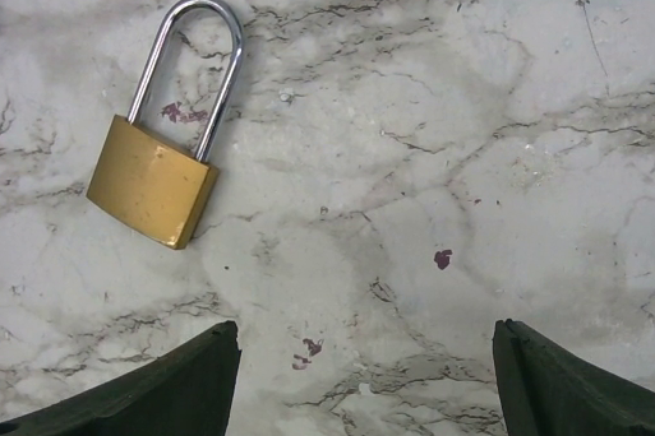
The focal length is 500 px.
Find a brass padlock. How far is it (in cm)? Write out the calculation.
Location: (150, 184)
Endpoints: (133, 228), (222, 2)
Size in the image = √((222 − 133)² + (228 − 2)²) = 243 px
True size ≈ 11.4 cm
Depth = focal length × true size / size in the image = 500 × 11.4 / 243 = 23.5 cm
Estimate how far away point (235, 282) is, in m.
0.25
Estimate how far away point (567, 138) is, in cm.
21.1
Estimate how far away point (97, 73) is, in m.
0.25
